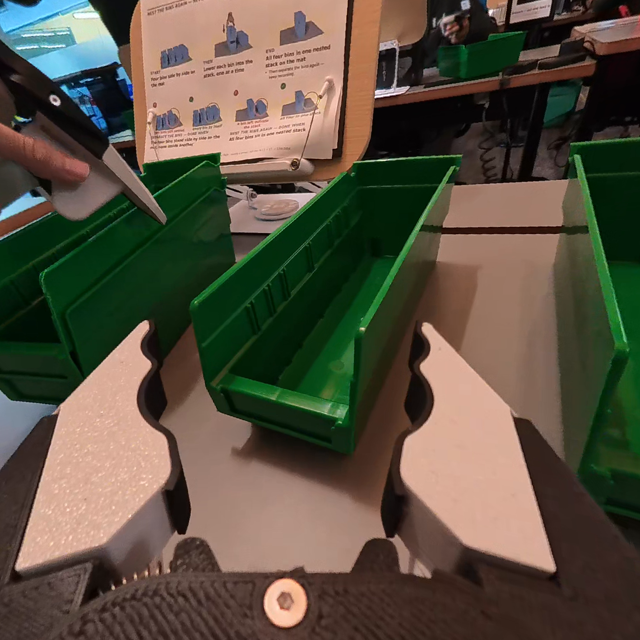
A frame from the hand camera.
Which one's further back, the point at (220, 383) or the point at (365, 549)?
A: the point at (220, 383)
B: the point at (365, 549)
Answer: A
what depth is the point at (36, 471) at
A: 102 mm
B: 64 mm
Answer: B
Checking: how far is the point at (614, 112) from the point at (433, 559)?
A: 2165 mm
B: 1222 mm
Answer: A
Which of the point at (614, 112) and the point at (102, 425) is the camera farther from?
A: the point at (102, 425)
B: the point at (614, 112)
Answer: B
